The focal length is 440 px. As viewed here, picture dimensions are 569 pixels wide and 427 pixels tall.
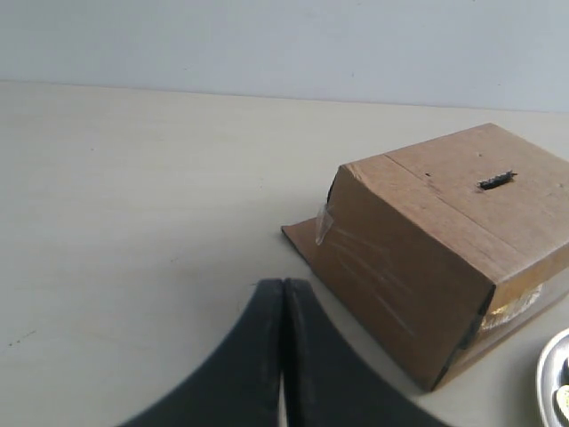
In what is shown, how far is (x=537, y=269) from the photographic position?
27.3 centimetres

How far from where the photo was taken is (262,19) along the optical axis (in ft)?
2.00

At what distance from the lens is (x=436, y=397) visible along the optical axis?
29.8cm

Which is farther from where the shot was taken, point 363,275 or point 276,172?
point 276,172

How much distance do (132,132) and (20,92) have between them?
19.5cm

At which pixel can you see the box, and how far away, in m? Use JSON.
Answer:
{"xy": [444, 258], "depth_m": 0.262}

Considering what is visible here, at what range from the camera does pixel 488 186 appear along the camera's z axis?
1.068 ft

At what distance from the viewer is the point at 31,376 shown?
279mm

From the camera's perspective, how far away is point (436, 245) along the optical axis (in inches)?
10.47

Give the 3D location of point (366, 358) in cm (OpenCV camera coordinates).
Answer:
(6.0, 11.8, 31.6)

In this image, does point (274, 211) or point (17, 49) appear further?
point (17, 49)

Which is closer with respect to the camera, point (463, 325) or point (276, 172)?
point (463, 325)

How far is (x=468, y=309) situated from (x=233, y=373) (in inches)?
8.67

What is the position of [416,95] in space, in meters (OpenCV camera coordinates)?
(0.217, -0.160, 0.715)

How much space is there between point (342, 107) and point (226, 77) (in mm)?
186

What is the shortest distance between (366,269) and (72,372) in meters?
0.21

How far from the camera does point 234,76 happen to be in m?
0.66

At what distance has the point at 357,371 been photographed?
2.93 inches
